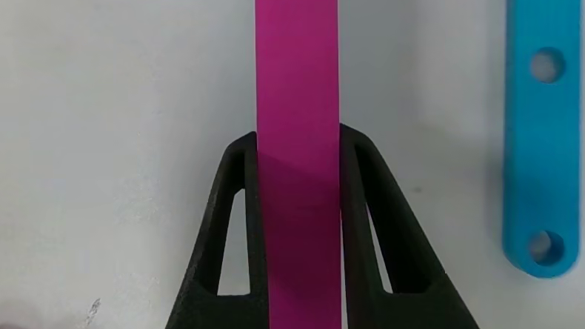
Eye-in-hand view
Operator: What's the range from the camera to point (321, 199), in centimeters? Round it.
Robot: 12 cm
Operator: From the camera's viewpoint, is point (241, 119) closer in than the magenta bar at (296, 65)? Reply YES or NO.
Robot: NO
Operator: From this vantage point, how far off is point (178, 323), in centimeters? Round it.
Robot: 8 cm
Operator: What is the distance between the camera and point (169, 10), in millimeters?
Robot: 148 mm
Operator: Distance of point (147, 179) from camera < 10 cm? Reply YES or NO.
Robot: NO
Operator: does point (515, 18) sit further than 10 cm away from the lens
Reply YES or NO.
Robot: YES
